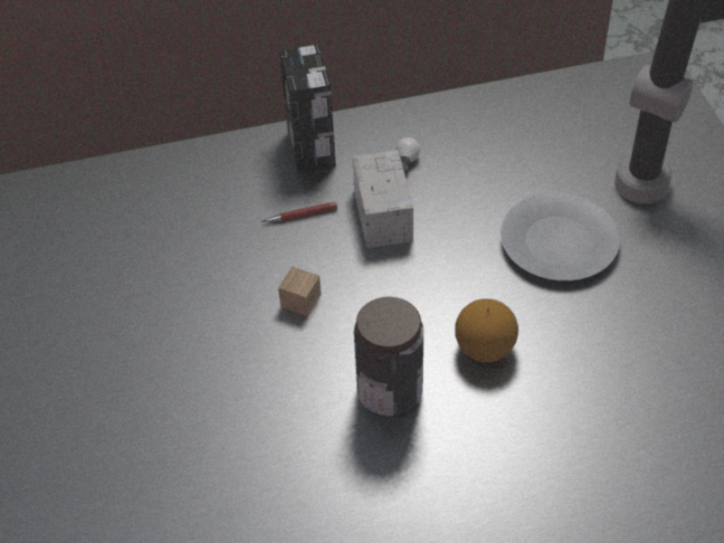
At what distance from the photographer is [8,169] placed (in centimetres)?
215.3

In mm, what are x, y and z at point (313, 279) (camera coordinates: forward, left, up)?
(1609, 66, -10)

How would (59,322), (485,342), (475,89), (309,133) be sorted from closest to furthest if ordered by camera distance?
(485,342) → (59,322) → (309,133) → (475,89)

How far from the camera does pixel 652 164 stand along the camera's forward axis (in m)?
1.696

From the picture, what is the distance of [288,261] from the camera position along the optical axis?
1.688m

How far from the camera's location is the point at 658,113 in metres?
1.613

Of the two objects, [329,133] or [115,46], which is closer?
[329,133]

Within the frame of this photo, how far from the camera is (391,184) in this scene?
1681 millimetres

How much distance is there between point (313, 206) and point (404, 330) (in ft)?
1.255

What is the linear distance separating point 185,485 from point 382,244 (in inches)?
18.05

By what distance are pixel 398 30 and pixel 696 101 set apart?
555mm

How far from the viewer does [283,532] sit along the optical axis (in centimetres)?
141.1

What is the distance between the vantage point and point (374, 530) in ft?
4.623

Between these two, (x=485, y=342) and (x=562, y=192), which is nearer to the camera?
(x=485, y=342)

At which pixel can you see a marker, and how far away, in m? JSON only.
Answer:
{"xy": [303, 212], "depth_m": 1.733}

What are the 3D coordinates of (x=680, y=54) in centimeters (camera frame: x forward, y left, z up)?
(156.0, -42.0, 28.6)

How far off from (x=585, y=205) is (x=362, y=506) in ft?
1.895

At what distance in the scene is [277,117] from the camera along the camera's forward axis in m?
2.216
